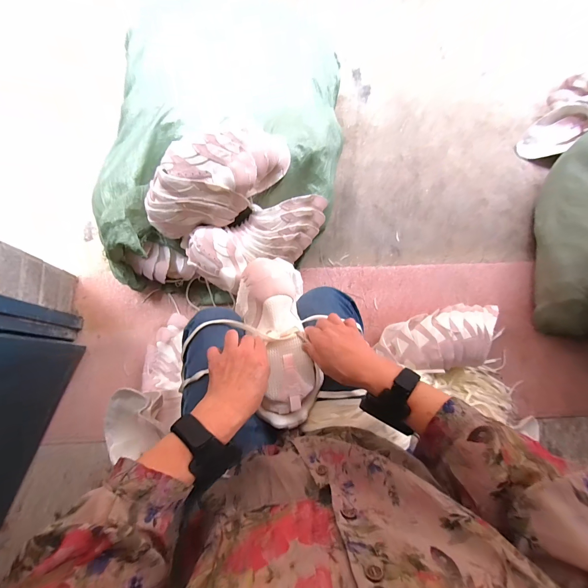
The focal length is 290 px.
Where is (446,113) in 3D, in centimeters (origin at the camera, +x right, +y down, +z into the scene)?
(66.6, -79.2, 128.3)

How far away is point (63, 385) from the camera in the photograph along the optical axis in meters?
0.833

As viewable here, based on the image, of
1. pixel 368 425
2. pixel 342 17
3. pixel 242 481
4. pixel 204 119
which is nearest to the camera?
pixel 242 481

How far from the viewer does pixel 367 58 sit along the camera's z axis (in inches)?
53.78

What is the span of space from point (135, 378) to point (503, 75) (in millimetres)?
1982

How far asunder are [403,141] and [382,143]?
90 millimetres

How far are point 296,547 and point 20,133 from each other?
82.43 inches

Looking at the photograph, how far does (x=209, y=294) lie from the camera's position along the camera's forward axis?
92.8cm

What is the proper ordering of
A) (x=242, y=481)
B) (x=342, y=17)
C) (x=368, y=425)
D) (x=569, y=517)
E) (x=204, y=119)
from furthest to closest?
(x=342, y=17) > (x=204, y=119) > (x=368, y=425) > (x=242, y=481) > (x=569, y=517)

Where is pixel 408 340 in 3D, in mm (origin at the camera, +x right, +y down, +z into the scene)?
(311, 125, 794)

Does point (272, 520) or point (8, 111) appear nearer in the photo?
point (272, 520)

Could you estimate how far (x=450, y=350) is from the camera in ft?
2.570

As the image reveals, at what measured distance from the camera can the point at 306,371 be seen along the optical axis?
446 mm

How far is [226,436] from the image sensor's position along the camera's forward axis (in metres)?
0.308

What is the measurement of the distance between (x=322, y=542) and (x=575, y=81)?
71.90 inches

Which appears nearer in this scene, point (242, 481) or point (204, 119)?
point (242, 481)

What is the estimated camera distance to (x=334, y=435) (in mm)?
397

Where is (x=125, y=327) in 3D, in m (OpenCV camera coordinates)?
(-0.526, 0.104, 0.913)

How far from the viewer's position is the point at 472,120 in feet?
4.122

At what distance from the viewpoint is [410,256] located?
1050 mm

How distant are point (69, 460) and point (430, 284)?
4.002 ft

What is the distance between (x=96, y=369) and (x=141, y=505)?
0.794m

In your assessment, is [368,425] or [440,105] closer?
[368,425]
